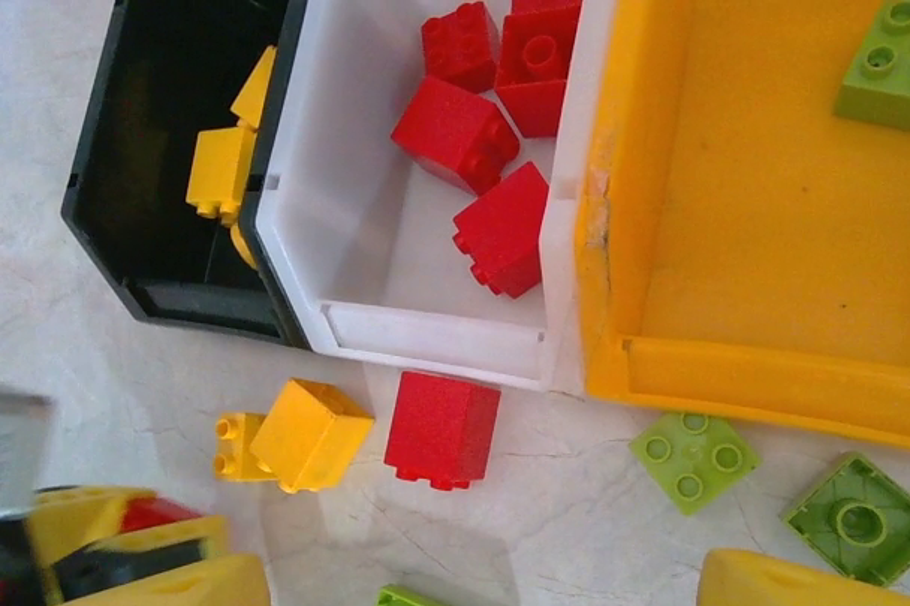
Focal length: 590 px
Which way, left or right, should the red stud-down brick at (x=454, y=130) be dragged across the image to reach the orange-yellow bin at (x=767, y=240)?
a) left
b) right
b

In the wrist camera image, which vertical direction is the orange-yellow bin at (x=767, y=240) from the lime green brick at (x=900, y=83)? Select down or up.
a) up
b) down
b

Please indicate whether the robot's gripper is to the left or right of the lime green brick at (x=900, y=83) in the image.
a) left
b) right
a

